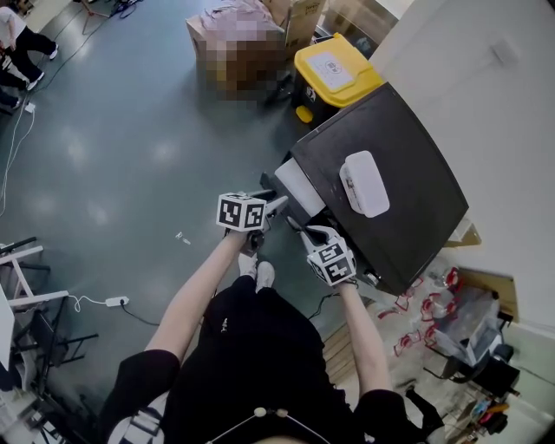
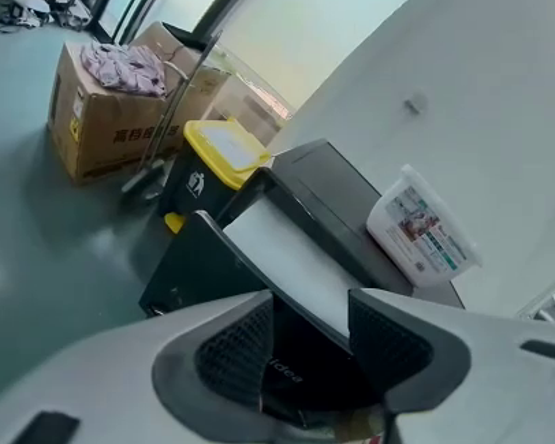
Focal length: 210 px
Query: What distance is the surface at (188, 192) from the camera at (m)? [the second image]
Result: 0.866
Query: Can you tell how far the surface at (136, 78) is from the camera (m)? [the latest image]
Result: 0.635
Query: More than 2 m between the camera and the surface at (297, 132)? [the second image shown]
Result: No.
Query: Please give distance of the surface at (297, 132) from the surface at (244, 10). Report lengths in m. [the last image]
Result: 1.012
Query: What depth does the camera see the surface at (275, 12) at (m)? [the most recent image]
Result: 0.903
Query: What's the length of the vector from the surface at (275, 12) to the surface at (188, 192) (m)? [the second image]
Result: 1.213
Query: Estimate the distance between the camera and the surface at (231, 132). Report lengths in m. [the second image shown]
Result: 0.857
